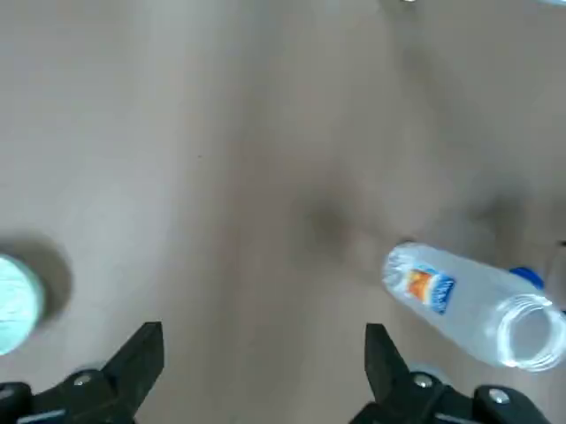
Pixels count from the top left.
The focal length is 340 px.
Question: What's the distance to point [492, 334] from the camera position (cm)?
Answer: 30.0

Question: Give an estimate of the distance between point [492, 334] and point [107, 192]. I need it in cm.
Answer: 48.6

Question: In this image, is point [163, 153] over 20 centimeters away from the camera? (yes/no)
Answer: yes

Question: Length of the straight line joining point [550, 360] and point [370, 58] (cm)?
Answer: 42.1

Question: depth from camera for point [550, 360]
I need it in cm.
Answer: 29.2

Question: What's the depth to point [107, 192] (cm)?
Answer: 47.7

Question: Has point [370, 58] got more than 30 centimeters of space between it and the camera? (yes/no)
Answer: yes

